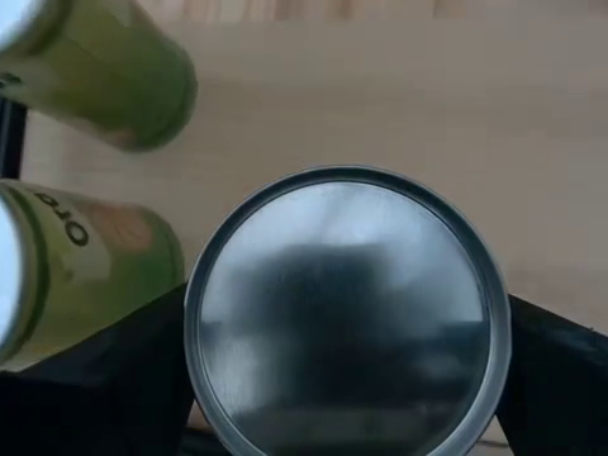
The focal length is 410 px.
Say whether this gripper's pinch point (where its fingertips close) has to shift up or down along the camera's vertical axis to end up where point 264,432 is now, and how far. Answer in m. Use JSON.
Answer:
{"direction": "down", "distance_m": 0.021}

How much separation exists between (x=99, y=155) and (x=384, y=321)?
0.196 metres

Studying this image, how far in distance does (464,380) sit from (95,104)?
0.167m

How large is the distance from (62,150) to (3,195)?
12.1cm

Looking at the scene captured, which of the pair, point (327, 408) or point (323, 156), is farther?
point (323, 156)

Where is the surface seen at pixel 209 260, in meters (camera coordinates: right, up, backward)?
(-0.021, -0.007, -0.090)

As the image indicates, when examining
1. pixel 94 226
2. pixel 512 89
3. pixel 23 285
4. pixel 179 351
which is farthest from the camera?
pixel 512 89

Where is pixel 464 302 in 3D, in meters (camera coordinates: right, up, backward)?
(0.033, -0.015, -0.084)

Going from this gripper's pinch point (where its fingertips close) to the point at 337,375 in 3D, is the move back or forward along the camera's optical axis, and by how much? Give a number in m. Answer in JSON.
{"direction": "back", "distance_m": 0.026}

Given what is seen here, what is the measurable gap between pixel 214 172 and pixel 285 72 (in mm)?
62

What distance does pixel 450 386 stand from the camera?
0.261 ft

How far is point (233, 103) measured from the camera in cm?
21.1

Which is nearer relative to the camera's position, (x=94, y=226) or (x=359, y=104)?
(x=94, y=226)

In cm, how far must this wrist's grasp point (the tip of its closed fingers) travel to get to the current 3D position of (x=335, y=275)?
2.4

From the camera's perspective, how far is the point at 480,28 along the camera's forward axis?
193 millimetres

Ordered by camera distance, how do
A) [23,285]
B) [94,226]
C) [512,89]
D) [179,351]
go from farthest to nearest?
[512,89], [94,226], [23,285], [179,351]

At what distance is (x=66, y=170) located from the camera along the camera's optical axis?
8.85 inches

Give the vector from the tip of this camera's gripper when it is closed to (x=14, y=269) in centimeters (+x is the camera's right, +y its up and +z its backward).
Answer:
(-9.1, 0.9, -0.4)

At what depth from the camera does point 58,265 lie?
125mm

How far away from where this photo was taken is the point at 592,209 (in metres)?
0.178

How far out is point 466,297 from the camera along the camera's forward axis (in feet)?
0.275

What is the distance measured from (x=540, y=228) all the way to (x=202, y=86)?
0.178m

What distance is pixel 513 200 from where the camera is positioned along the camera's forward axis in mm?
184

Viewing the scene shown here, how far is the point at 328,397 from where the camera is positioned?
0.082m

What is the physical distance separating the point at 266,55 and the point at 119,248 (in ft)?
0.399

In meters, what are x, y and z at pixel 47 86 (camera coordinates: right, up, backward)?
(-0.093, 0.051, -0.149)

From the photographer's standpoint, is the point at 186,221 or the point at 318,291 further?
the point at 186,221
